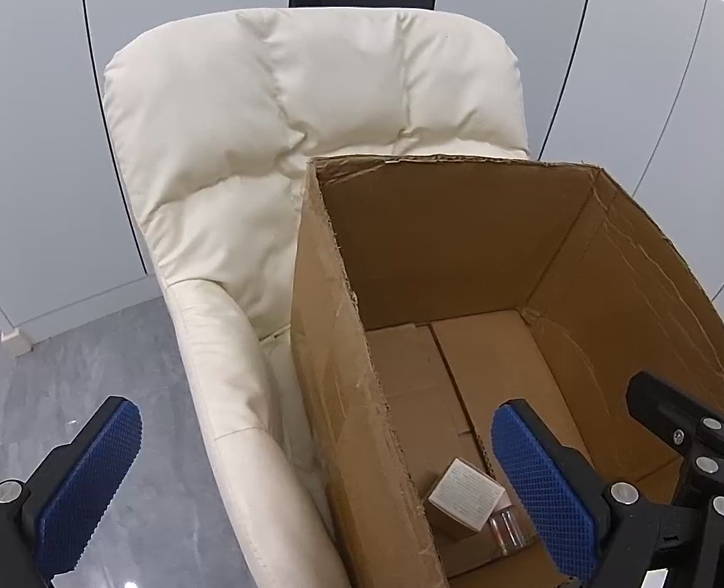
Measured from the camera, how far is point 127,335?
86.2 cm

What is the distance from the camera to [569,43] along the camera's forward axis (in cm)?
114.8

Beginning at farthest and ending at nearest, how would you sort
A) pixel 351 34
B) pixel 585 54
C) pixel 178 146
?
pixel 585 54 > pixel 351 34 > pixel 178 146

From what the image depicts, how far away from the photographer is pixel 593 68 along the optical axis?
1.153 metres

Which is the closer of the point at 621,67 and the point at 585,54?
the point at 621,67

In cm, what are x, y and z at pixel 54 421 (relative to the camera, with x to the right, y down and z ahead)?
(-64.4, 28.1, 68.6)

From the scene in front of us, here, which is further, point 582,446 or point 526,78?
point 526,78

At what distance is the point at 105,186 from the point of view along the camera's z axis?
2.220ft

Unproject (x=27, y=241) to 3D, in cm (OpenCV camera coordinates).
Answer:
(-65.8, -10.1, 63.3)

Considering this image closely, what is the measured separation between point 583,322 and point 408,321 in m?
0.193

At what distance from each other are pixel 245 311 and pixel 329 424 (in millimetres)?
169

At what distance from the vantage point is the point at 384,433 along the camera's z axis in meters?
0.155

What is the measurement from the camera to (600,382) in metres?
0.381

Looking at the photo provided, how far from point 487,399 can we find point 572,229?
0.196 meters

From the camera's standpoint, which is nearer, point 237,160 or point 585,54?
point 237,160

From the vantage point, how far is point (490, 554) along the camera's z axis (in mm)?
298

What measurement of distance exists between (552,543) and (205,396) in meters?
0.239

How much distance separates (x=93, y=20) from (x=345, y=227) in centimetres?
57.0

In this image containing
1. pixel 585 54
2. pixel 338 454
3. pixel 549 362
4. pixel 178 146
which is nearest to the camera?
pixel 338 454

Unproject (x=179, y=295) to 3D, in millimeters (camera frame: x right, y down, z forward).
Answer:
(-152, 2, 328)

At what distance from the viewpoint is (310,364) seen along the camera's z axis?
300 mm

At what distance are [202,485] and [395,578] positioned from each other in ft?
2.126

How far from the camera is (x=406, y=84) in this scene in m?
0.450
